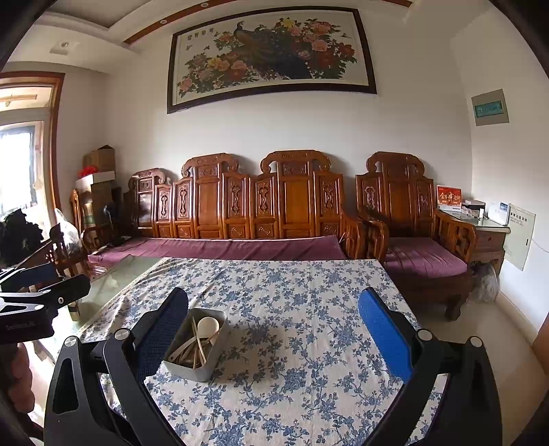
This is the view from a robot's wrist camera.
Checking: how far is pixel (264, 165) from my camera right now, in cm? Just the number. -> 157
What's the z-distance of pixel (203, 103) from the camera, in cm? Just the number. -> 151
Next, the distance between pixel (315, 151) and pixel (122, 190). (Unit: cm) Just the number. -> 202
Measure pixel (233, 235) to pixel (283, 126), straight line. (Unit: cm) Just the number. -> 95
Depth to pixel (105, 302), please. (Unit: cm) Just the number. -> 61
